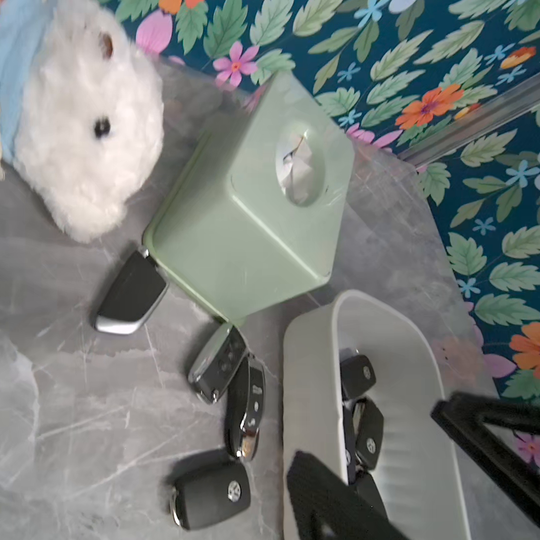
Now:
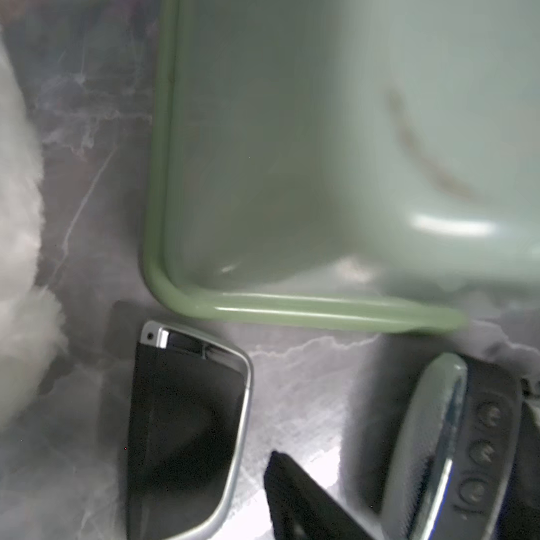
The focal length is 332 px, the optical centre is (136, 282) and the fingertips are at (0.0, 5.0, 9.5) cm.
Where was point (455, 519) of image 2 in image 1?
[215, 371]
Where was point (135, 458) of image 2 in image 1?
[115, 287]
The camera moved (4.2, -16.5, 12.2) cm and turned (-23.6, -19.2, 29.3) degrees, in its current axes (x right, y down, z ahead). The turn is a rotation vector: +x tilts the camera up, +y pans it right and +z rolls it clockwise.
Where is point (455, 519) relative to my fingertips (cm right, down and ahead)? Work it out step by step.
Same point in image 1: (215, 371)
Lens distortion: small
Corrected for the turn = (215, 371) rotated by (23.6, 19.2, -29.3) degrees = (349, 149)
Parallax in y = 149 − 519 = -370 px
Pixels from centre = 149 − 282 = -133 px
Depth = (focal length × move down − pixels from centre × move ahead) ÷ parallax = (332 × (-16.5) − (-133) × 12.2) ÷ (-370) = (-5478 − (-1622.6)) ÷ (-370) = -3855.4 ÷ (-370) = 10.4 cm
Right of the camera ≈ 10.0 cm
Down from the camera ≈ 7.0 cm
From the fingertips = (right, down, depth) − fingertips = (10.0, 7.0, 10.4) − (0.0, 5.0, 9.5) = (10.0, 2.0, 0.9) cm
Between the fingers? no
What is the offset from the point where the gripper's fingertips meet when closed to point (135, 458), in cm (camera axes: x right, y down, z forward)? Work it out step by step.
Same point in image 1: (115, 287)
Lens distortion: small
Corrected for the turn = (115, 287) rotated by (23.6, 19.2, -29.3) degrees = (196, 126)
Parallax in y = 126 − 458 = -332 px
Pixels from centre = 126 − 282 = -156 px
Depth = (focal length × move down − pixels from centre × move ahead) ÷ parallax = (332 × (-16.5) − (-156) × 12.2) ÷ (-332) = (-5478 − (-1903.2)) ÷ (-332) = -3574.8 ÷ (-332) = 10.8 cm
Right of the camera ≈ 0.0 cm
Down from the camera ≈ 5.4 cm
From the fingertips = (right, down, depth) − fingertips = (0.0, 5.4, 10.8) − (0.0, 5.0, 9.5) = (0.0, 0.4, 1.3) cm
Between the fingers? maybe
